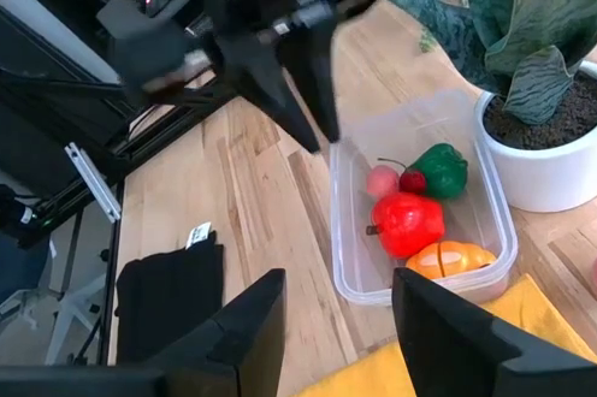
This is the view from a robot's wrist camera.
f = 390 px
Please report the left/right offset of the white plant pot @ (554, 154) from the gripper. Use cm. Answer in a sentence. I'd say 15.3cm to the right.
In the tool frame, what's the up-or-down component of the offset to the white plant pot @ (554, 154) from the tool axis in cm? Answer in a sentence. Go 0.4cm up.
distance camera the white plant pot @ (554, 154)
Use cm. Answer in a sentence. I'd estimate 25.8cm.
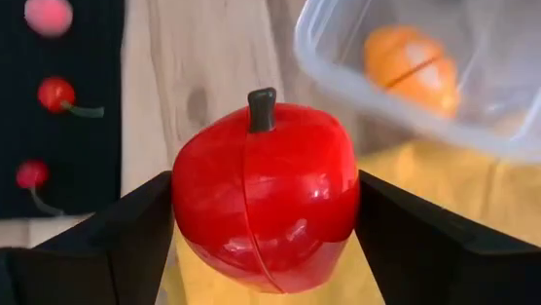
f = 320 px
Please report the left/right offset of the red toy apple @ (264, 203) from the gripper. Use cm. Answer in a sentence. I'd say 0.3cm to the left.
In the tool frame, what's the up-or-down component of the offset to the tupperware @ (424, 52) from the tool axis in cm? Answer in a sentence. Go 3.4cm up.
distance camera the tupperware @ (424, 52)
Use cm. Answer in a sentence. I'd estimate 18.3cm.
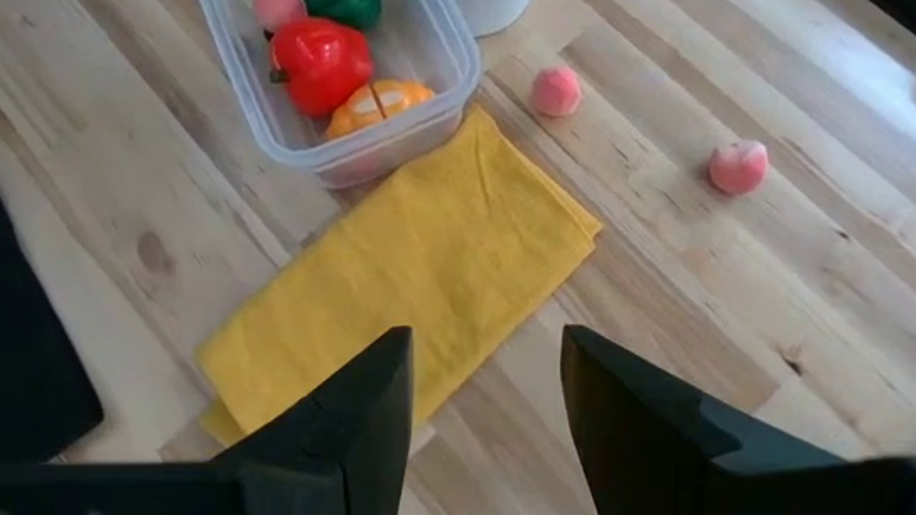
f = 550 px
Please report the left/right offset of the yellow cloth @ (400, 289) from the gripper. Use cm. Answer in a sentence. I'd say 3.7cm to the left.
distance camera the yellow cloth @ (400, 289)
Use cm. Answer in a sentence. I'd estimate 32.8cm.
